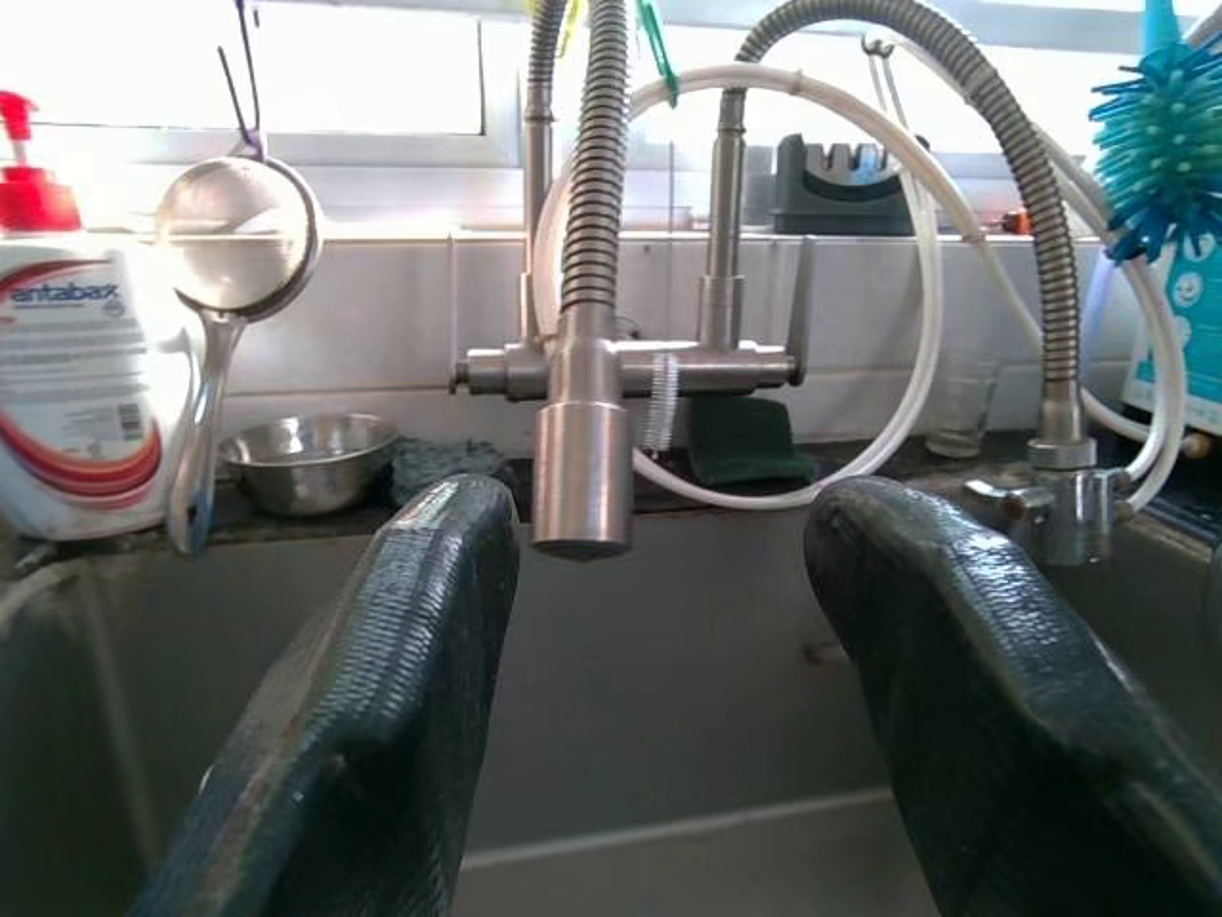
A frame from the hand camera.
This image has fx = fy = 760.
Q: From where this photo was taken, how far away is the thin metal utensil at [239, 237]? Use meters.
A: roughly 0.368 meters
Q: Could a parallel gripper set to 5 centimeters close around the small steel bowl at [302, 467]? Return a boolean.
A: false
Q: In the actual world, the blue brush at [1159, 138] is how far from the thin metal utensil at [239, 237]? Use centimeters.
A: roughly 41.2 centimeters
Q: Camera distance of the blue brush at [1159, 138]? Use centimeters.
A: roughly 31.0 centimeters
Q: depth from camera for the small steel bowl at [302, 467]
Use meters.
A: roughly 0.366 meters
